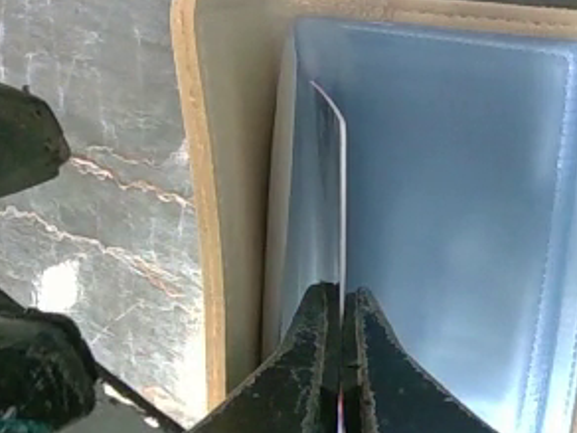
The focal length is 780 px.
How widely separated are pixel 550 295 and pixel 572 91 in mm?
39

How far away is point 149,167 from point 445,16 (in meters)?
0.097

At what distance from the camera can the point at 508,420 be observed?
157mm

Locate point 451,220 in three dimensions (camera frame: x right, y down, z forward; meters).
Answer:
(0.033, 0.001, 0.154)

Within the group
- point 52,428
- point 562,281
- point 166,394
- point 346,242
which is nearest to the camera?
point 52,428

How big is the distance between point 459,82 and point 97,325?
0.491ft

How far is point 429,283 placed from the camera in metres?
0.161

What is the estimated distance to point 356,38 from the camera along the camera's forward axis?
0.158 metres

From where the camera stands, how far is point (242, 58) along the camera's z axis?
160 millimetres

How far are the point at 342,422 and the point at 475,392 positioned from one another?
0.258ft

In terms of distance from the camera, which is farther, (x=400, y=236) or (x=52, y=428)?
(x=400, y=236)

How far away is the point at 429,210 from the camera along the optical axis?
157 mm

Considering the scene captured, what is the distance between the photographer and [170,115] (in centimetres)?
20.6

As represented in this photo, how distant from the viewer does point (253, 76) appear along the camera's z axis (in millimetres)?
164

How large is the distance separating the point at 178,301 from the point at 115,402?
50 millimetres

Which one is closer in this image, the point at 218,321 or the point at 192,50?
the point at 192,50

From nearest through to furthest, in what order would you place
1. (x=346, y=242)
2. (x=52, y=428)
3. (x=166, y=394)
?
(x=52, y=428) → (x=346, y=242) → (x=166, y=394)

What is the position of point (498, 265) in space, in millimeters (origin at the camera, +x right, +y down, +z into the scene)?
(42, 10, 151)

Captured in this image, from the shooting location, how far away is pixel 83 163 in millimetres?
232

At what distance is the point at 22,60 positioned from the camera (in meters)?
0.236

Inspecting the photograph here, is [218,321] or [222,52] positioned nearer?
[222,52]

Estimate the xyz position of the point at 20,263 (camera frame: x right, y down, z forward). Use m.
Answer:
(-0.088, 0.016, 0.264)

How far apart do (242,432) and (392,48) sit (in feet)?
0.307
